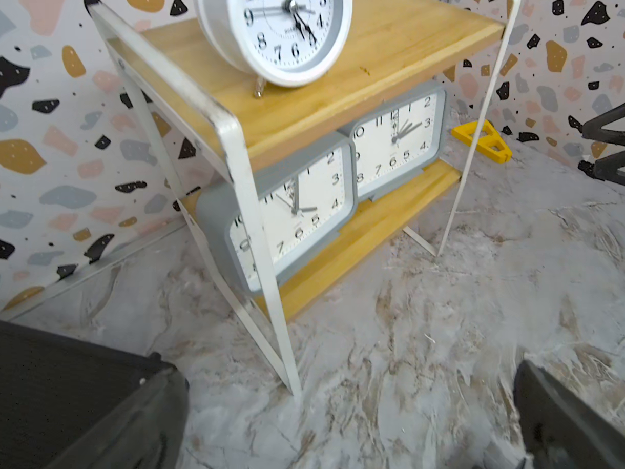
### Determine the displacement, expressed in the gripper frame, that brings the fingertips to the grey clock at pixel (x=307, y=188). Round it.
4 centimetres left, 4 centimetres down, 20 centimetres forward.

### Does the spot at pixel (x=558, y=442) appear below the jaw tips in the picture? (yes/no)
Yes.

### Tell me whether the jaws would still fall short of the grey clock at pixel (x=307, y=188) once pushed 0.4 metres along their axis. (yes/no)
No.

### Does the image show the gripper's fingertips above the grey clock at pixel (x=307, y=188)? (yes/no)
No.

